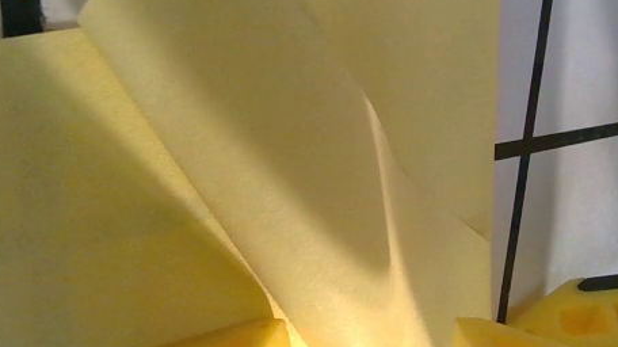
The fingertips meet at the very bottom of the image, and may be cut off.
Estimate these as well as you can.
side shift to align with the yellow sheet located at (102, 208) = left 0.034 m
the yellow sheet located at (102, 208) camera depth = 0.069 m
